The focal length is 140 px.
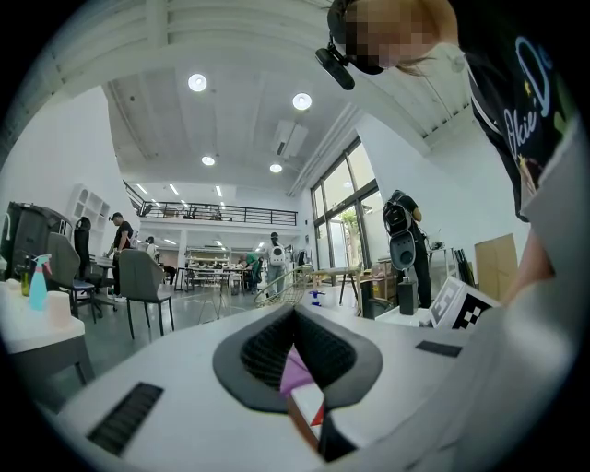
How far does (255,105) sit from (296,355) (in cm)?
550.8

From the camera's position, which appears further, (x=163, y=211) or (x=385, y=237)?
(x=163, y=211)

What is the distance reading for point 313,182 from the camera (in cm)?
589.1

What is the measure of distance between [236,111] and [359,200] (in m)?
4.887

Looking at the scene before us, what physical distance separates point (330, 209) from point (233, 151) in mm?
4614

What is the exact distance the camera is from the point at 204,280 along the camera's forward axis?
4680 mm

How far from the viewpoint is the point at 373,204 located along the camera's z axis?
3.241 meters

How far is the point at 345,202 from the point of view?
13.508 ft

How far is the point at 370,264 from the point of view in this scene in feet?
10.452

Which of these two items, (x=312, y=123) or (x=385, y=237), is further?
(x=312, y=123)

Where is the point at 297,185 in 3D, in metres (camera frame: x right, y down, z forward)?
(0.211, -2.189, 6.328)

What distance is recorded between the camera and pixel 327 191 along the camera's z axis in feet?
17.211

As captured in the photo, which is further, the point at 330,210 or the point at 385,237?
the point at 330,210

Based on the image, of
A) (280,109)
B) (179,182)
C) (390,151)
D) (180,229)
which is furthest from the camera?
(179,182)

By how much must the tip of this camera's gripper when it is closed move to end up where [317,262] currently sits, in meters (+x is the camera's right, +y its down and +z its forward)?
(1.000, 1.172, 5.417)

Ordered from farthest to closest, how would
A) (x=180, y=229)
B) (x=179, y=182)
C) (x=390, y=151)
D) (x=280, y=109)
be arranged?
(x=179, y=182) > (x=180, y=229) > (x=280, y=109) > (x=390, y=151)

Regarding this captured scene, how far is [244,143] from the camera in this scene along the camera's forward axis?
4811 mm

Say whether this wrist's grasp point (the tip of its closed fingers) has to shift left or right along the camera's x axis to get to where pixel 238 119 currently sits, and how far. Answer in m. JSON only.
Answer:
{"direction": "left", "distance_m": 1.890}

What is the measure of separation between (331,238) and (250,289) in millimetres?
3212

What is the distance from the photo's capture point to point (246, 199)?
20.939ft

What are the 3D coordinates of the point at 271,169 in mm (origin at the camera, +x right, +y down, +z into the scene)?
(-884, -2624, 5441)

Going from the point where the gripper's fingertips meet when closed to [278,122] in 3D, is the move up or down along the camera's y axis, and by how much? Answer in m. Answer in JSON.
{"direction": "up", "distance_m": 3.588}

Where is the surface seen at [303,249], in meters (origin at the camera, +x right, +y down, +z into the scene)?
(0.479, 0.752, 6.032)

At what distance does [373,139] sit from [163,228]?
25.033 ft

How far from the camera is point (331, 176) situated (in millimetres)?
5026

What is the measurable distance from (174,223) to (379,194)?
23.155 feet

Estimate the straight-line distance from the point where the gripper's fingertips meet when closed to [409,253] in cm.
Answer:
169.2
